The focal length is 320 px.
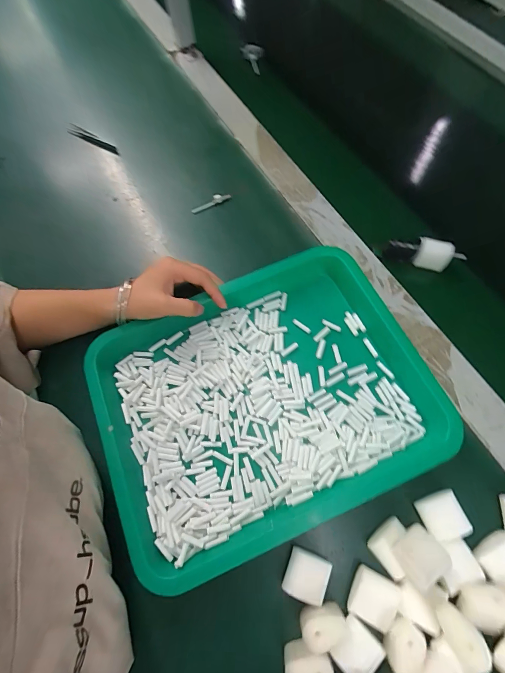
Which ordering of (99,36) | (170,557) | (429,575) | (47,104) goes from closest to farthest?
(429,575) → (170,557) → (99,36) → (47,104)

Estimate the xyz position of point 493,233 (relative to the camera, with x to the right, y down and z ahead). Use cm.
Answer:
(56.2, -24.1, 75.1)

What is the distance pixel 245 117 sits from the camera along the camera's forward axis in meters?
0.518

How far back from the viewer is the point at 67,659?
199 mm

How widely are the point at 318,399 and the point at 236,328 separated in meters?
0.123

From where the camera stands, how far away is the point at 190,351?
372 mm

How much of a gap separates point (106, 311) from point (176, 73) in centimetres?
48.3

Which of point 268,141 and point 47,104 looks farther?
point 47,104

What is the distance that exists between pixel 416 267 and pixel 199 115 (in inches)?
17.67

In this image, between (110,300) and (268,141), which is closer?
(110,300)

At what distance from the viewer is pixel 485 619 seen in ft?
0.852

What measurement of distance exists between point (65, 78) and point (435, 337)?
1.301 m

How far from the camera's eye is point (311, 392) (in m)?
0.354

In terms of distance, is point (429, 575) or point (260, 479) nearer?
point (429, 575)

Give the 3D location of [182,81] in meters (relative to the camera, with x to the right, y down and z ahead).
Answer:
(-0.123, -0.447, 0.564)

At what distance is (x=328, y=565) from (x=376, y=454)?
11.0cm

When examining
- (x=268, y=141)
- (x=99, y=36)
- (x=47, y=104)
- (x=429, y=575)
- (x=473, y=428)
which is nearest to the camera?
(x=429, y=575)

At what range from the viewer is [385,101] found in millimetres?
898

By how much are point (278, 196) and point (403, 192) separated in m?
0.618

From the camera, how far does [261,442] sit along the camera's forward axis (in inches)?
13.07

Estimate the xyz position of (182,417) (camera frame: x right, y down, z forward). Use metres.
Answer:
(-0.074, 0.085, 0.338)

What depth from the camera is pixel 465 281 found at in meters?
0.429

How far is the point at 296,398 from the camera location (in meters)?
0.349
